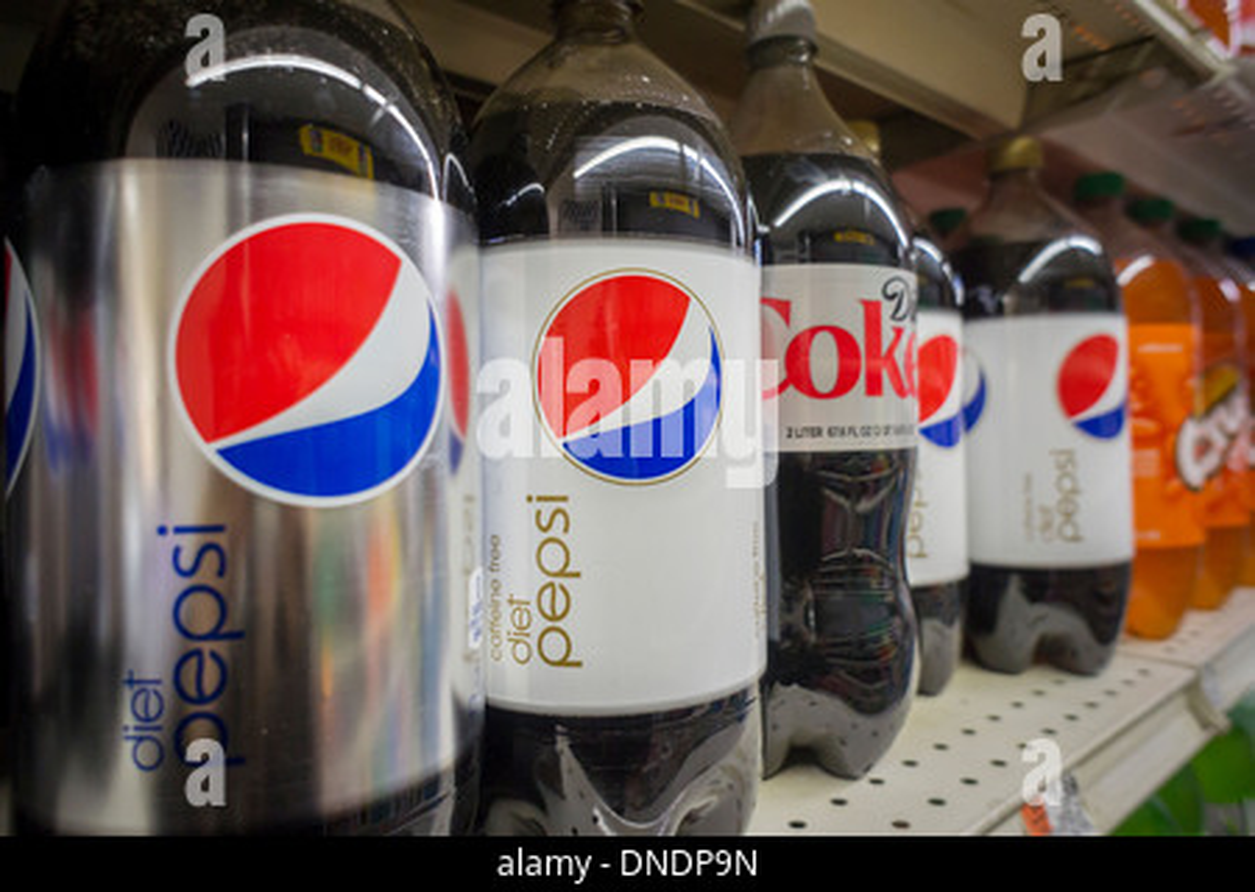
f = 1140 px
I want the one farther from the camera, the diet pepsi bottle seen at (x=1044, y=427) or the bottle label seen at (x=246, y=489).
The diet pepsi bottle.
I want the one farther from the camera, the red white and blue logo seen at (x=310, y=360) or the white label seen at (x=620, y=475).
The white label.
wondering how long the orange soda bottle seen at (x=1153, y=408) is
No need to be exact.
27 cm.
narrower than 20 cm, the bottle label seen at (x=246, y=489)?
Yes.
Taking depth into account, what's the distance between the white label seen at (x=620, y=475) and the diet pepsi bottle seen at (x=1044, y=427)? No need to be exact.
33 cm.
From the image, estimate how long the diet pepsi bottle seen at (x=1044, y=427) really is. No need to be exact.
27 cm.
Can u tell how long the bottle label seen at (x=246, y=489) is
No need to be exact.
16 cm.
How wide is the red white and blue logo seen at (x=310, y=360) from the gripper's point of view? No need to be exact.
7 cm.
